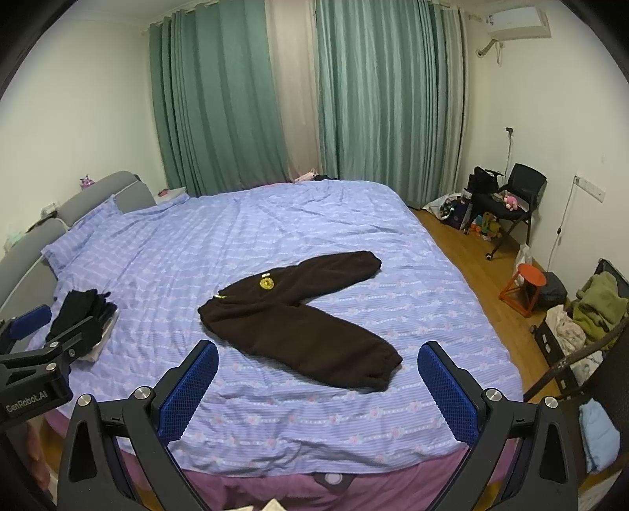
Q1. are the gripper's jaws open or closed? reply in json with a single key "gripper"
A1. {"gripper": "open"}

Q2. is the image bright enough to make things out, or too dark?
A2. bright enough

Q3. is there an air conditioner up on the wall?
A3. yes, there is

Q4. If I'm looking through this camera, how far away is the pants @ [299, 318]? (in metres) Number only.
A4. 0.63

